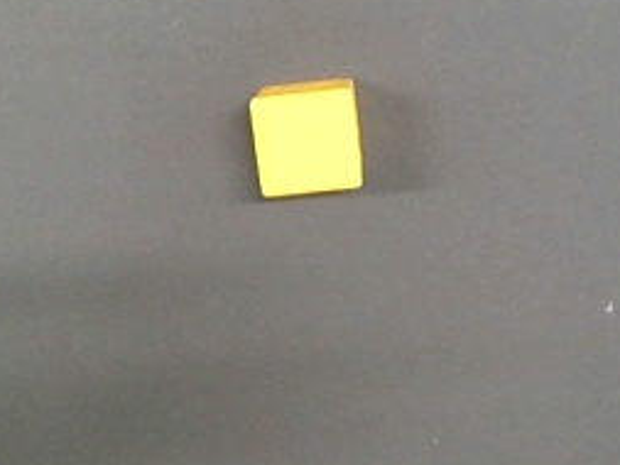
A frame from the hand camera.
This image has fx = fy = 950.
Input: Would a 2 centimetres slot accommodate the yellow block at (307, 121) widthwise? Reply YES or NO.
Output: NO
Input: Camera-to-yellow block at (307, 121) range? In cm, please.
Output: 46.5 centimetres
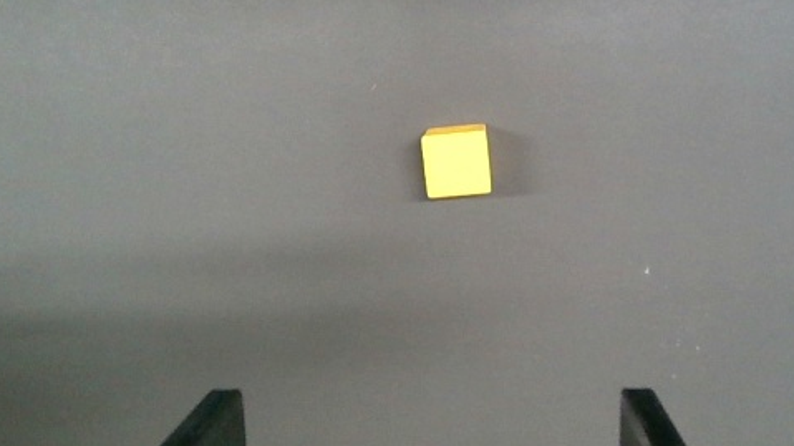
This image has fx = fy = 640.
Input: Camera-to-yellow block at (455, 153) range? In cm, please.
Output: 50.0 centimetres
